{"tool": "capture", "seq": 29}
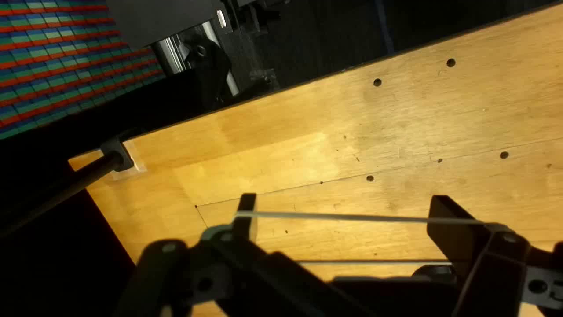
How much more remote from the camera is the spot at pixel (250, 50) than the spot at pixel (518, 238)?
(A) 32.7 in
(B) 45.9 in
B
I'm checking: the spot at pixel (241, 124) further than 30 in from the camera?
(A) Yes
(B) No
B
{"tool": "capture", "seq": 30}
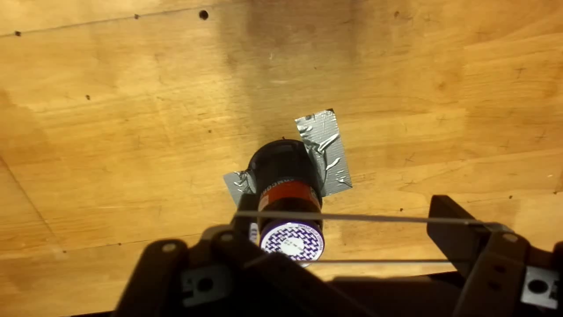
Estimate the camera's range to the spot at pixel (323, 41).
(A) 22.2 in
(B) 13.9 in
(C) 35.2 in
B
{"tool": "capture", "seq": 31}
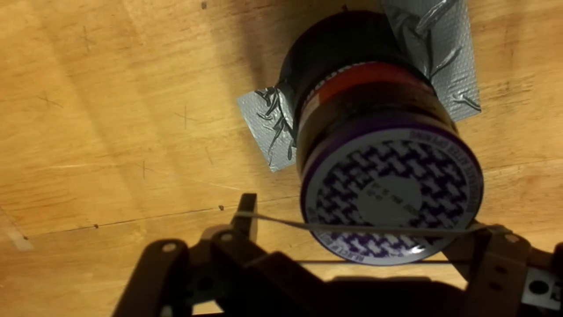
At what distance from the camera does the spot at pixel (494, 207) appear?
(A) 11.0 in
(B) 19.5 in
A
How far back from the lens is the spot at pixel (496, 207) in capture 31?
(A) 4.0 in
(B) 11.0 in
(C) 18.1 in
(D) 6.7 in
B
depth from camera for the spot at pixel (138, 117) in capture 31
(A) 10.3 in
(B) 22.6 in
A
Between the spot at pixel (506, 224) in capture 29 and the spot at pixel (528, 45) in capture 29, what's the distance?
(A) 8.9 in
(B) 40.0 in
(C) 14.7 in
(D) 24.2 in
A
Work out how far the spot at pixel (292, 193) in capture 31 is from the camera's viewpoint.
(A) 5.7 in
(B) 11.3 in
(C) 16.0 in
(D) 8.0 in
B
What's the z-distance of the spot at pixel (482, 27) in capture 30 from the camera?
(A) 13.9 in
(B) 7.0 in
A
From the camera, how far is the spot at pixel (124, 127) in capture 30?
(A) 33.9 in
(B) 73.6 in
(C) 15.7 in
C
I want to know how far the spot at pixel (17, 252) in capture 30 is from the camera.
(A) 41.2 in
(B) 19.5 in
B
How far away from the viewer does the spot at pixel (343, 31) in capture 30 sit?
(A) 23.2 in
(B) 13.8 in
B
